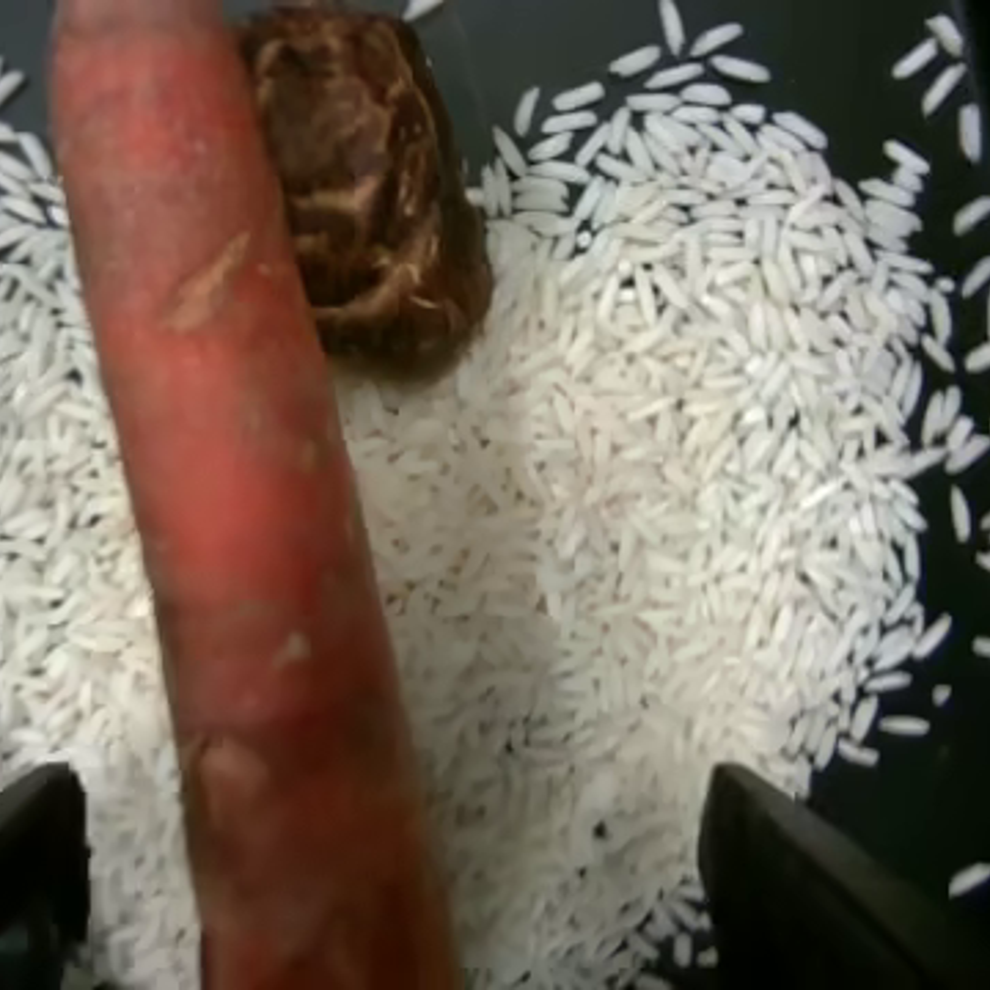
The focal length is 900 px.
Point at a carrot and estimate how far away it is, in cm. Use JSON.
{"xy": [323, 906], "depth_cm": 8.8}
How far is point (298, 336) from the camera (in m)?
0.08
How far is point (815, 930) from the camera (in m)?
0.07
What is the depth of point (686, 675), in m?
0.12
